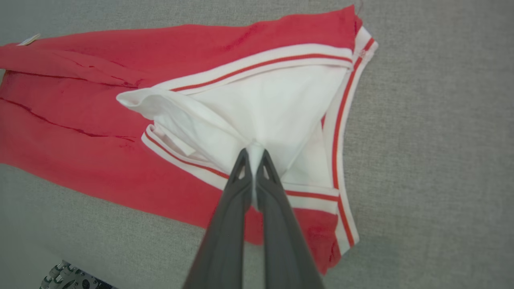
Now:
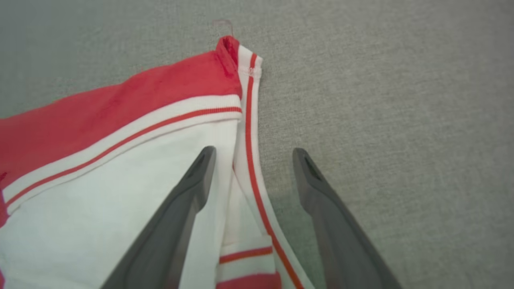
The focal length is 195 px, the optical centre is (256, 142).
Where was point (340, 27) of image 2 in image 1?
[459, 29]
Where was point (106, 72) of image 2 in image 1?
[222, 14]
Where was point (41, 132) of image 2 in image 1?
[164, 56]
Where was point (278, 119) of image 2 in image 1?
[371, 103]
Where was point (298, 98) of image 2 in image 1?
[395, 89]
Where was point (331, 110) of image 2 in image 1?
[421, 109]
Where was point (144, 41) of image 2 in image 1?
out of view
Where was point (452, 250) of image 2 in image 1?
[469, 245]
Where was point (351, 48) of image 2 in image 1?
[461, 55]
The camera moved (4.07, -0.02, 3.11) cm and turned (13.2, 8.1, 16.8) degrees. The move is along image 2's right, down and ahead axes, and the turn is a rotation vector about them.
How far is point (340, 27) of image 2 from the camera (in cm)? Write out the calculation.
In image 1: (459, 29)
Lens distortion: too large to triangulate
Estimated depth ≈ 14.0 cm
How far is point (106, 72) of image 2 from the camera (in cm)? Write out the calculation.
In image 1: (222, 14)
Lens distortion: small
Without the rotation = (222, 14) rotated by (-13.2, -8.1, -16.8) degrees = (171, 84)
Shift in x = 171 - 106 = 65 px
Pixels from centre = 171 - 256 = -85 px
Depth = (focal length · move right - pixels from centre · move ahead) / shift = (195 · 4.07 - (-85) · 3.11) / 65 = (793.65 - (-264.35)) / 65 = 1058 / 65 = 16.3 cm
